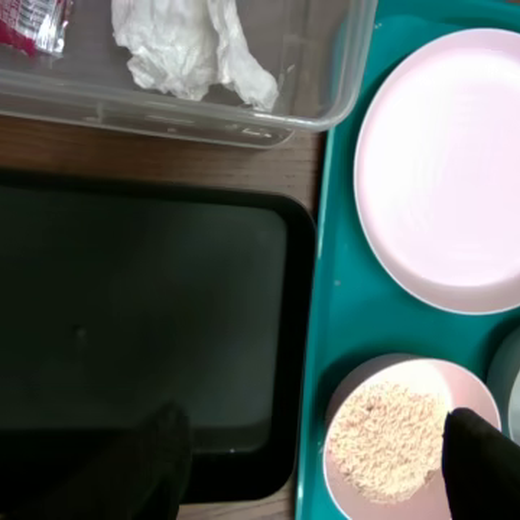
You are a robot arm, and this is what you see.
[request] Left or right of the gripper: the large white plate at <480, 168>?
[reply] Confirmed: right.
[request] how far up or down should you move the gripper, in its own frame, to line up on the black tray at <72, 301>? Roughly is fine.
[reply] Move 7cm down.
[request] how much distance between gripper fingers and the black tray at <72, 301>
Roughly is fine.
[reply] My estimate: 24cm.
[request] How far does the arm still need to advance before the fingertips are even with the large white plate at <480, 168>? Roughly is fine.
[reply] Approximately 25cm.
